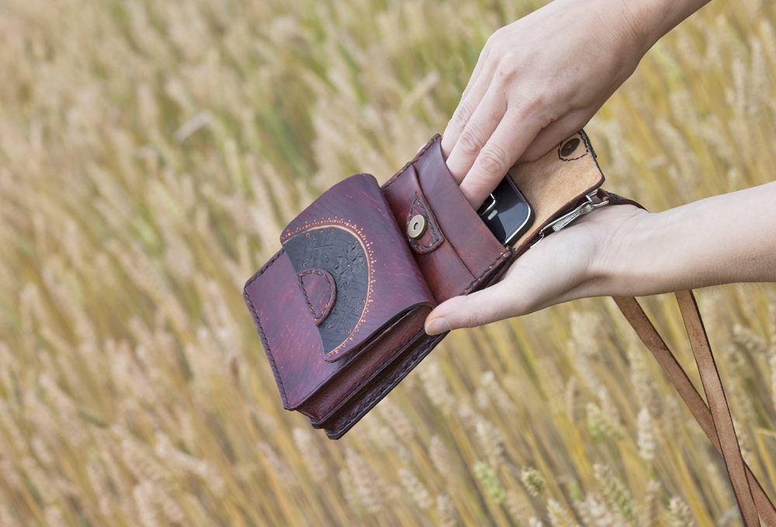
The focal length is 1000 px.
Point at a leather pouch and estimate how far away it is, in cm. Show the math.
Pixel: (389, 275)
Edges: (271, 362), (585, 135)
Apparent size = sqrt((585 - 271)**2 + (362 - 135)**2) = 387 px
Actual size ~ 24.2 cm
Distance from the camera = focal length * actual size / apparent size = 1000 * 24.2 / 387 = 62.5 cm
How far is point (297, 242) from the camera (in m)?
0.65
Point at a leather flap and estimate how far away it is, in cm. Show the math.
Pixel: (351, 265)
Edges: (341, 182), (361, 348)
Apparent size = sqrt((361 - 341)**2 + (348 - 182)**2) = 167 px
Actual size ~ 10.4 cm
Distance from the camera = focal length * actual size / apparent size = 1000 * 10.4 / 167 = 62.3 cm
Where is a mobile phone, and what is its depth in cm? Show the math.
Pixel: (507, 213)
Edges: (504, 176), (510, 244)
Apparent size = sqrt((510 - 504)**2 + (244 - 176)**2) = 68 px
Actual size ~ 4.2 cm
Distance from the camera = focal length * actual size / apparent size = 1000 * 4.2 / 68 = 61.8 cm
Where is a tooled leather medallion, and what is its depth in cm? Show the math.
Pixel: (344, 273)
Edges: (322, 225), (345, 341)
Apparent size = sqrt((345 - 322)**2 + (341 - 225)**2) = 118 px
Actual size ~ 7.4 cm
Distance from the camera = focal length * actual size / apparent size = 1000 * 7.4 / 118 = 62.7 cm
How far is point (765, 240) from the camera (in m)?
0.51
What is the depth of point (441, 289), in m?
0.62
